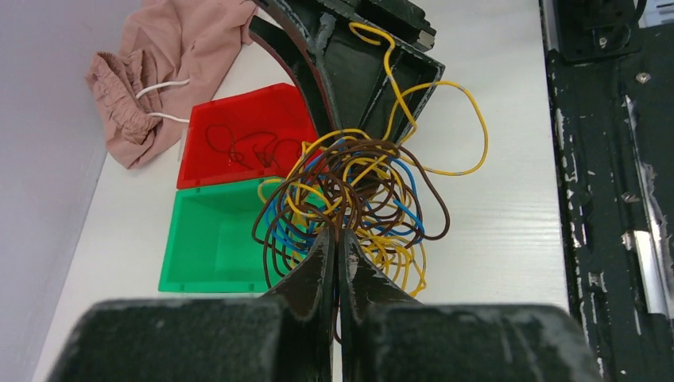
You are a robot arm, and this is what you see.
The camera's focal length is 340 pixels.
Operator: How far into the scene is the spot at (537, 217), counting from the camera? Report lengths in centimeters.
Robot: 33.9
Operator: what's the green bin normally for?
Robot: holding or sorting small items
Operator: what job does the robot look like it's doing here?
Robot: It seems to be picking up a tangled bunch of cords, possibly to sort them into bins.
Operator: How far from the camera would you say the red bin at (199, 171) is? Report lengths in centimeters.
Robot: 44.3
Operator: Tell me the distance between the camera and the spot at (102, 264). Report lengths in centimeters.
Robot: 53.4
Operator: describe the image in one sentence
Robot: A dark gripper is at a tangle of brown, yellow and blue cords above a white table, with a red bin, a green bin, a pinkish cloth with white drawstrings and other black robot hardware around it.
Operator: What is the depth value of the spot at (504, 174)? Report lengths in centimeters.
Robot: 36.4
